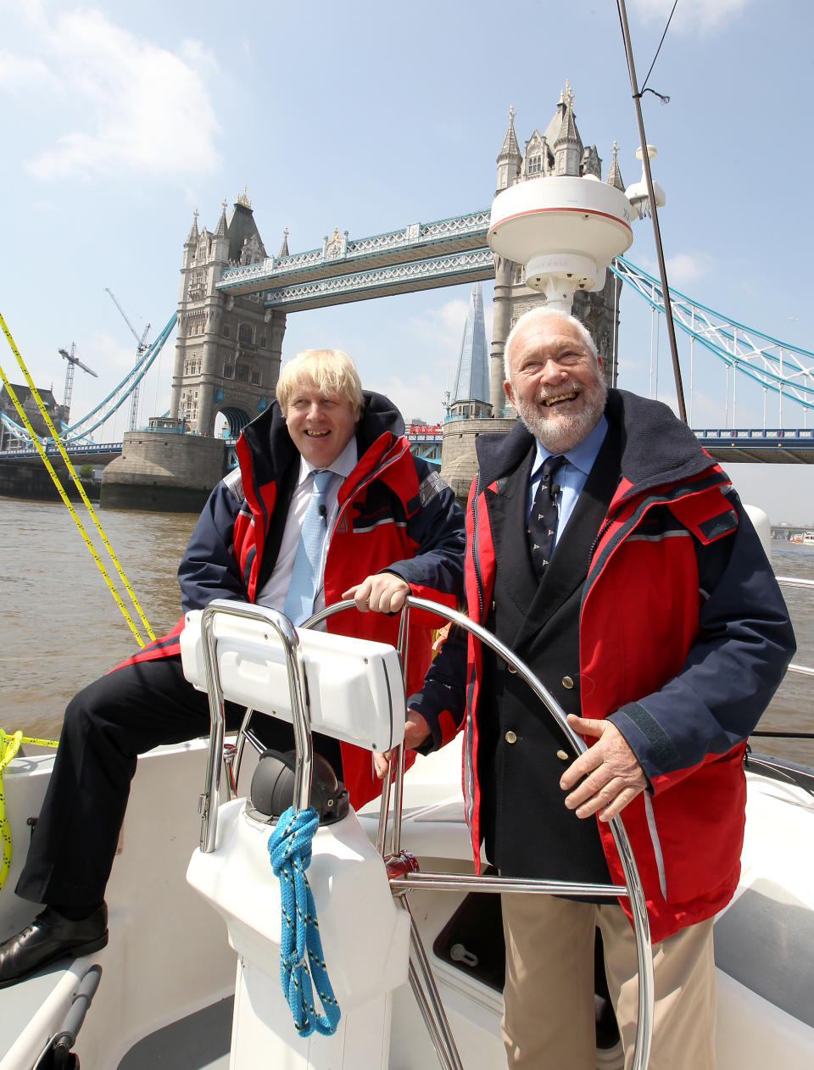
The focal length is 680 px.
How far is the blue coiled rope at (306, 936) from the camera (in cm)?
68.4
